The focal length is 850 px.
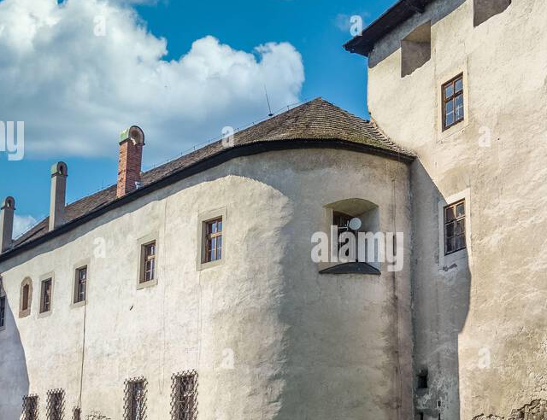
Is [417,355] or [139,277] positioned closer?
[417,355]

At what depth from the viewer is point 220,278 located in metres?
20.4

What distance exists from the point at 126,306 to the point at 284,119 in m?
7.13

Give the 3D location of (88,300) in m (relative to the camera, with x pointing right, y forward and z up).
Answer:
(-5.61, 26.39, -2.80)

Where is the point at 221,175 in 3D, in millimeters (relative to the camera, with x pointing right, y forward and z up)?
(-1242, 21124, 828)

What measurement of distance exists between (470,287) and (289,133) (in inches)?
223

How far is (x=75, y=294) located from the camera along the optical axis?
89.9 ft

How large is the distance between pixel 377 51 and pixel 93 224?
10.3 m

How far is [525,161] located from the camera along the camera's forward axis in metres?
17.4

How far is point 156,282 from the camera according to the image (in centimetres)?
2297

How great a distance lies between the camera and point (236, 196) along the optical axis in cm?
2055

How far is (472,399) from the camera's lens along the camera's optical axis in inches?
691

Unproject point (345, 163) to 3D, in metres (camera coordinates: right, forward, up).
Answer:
(1.71, 20.08, 1.09)

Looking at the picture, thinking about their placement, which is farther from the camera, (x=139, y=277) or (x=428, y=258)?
(x=139, y=277)

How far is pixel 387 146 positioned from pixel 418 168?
0.93 metres

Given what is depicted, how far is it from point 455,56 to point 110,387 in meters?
13.0

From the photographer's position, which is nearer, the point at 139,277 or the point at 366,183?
the point at 366,183

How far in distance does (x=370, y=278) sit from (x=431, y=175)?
2.96m

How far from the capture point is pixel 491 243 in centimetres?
1786

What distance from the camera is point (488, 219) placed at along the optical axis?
18.1 metres

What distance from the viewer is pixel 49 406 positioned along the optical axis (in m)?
27.4
